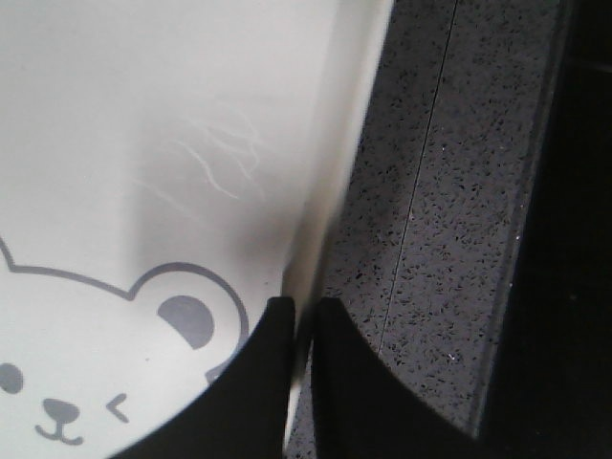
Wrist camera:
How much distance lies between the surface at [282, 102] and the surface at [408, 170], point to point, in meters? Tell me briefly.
About 0.144 m, straight-line.
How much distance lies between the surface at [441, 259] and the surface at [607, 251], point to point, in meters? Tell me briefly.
About 0.085 m, straight-line.
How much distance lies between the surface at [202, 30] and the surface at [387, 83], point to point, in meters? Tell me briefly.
About 0.155 m, straight-line.
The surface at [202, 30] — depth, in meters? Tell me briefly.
I'd estimate 0.128 m.
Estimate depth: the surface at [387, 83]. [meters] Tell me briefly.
The camera is 0.263 m from the surface at [387, 83].
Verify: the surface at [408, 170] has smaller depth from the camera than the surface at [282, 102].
No
